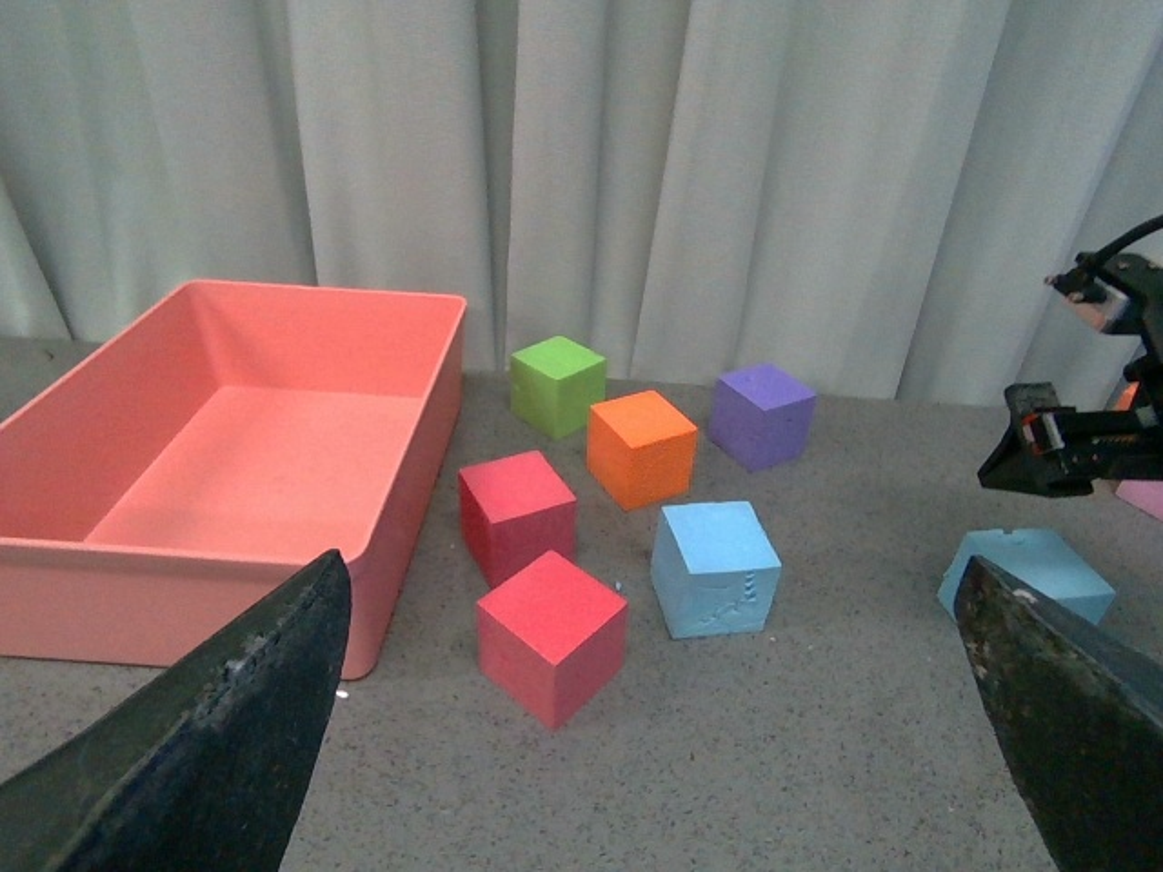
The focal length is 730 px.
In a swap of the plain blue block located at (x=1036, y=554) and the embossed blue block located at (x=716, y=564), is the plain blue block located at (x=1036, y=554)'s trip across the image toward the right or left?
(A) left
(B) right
(A)
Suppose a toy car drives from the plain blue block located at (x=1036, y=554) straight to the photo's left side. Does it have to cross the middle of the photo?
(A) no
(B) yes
(B)
